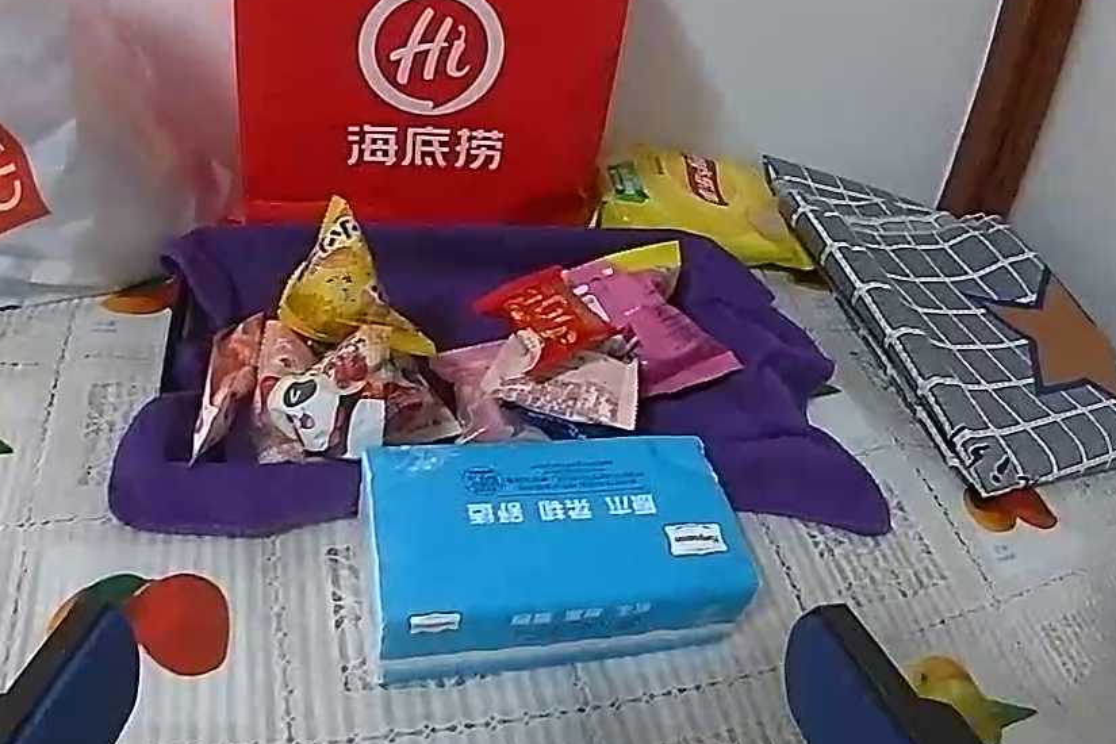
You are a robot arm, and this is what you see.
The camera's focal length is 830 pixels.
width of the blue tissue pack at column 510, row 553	9.2 cm
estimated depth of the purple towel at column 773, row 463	40.2 cm
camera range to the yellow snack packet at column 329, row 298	36.2 cm
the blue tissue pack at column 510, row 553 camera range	31.1 cm
